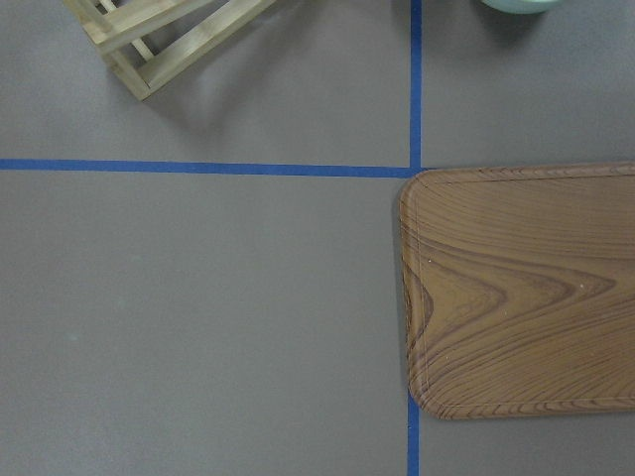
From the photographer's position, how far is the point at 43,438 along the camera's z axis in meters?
0.405

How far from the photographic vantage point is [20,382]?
409 mm

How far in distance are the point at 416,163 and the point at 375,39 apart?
0.125 m

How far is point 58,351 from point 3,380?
5.5cm

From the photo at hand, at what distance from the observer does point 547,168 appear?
41.0 cm

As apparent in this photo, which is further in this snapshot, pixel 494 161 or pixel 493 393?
pixel 494 161

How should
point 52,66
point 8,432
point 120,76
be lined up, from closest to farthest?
1. point 120,76
2. point 8,432
3. point 52,66

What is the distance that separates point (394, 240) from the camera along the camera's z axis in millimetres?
418

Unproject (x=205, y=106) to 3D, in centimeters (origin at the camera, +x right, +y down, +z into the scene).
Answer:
(-10.4, -12.5, 43.0)

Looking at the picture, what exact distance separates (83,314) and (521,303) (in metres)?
0.386

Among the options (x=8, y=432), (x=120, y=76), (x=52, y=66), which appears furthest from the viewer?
(x=52, y=66)

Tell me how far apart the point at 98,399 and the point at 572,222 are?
17.57 inches

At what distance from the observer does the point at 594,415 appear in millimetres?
400

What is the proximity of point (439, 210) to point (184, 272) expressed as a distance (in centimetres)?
23.4

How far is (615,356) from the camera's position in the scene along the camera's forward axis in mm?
395

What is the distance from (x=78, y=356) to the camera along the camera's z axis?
41.1cm

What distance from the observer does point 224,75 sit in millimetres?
433

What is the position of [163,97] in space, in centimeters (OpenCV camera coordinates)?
(-14.5, -13.4, 43.1)

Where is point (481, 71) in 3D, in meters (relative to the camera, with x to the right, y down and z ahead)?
(0.153, -0.158, 0.430)

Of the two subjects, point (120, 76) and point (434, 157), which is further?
point (434, 157)

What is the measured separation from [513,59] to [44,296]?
483 millimetres

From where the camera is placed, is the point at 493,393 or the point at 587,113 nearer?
the point at 493,393

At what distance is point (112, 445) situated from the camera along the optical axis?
40.4cm
